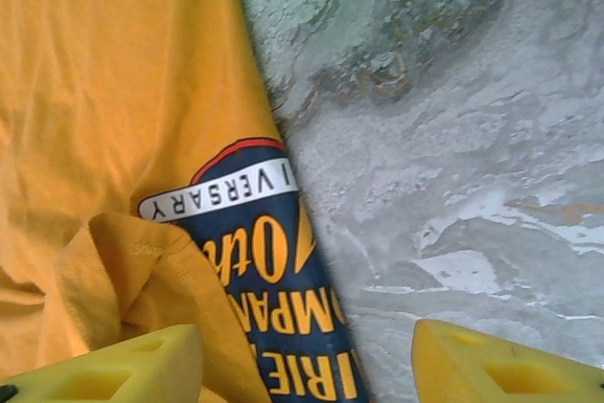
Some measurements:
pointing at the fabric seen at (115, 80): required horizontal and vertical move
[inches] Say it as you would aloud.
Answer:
five inches to the left / one inch up
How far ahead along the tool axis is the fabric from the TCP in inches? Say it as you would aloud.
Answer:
eight inches
